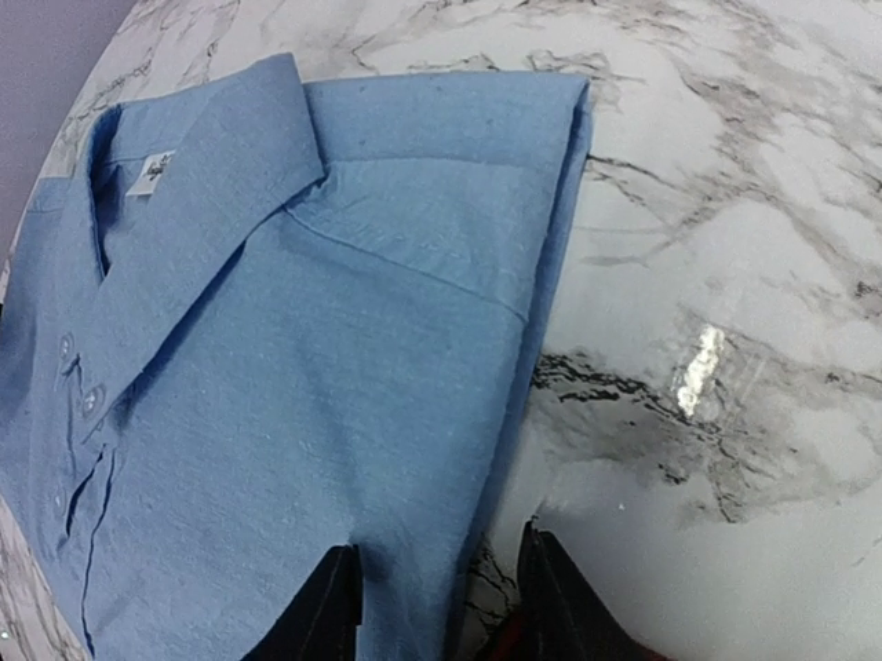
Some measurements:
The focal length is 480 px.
Where's the blue cloth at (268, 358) relative to the claw, left or right? Answer: Left
Looking at the wrist feed, should the fingers be moved up or down to point at the blue cloth? Answer: Up
